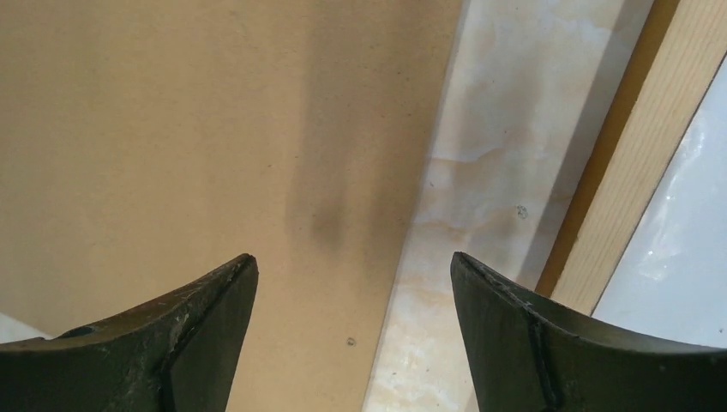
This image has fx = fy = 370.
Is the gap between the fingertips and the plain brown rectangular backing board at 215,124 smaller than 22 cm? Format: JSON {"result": true}
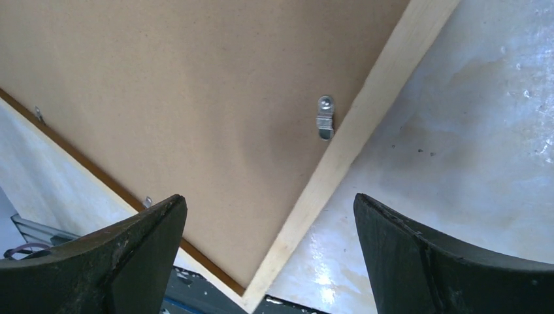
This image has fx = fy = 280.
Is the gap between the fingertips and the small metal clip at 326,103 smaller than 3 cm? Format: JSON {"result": false}
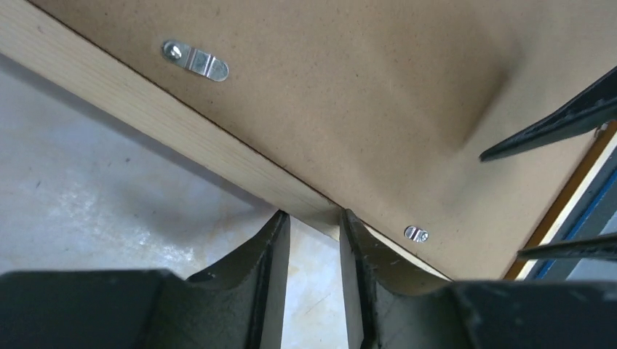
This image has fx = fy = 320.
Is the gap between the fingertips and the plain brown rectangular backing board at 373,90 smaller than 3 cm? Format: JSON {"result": false}
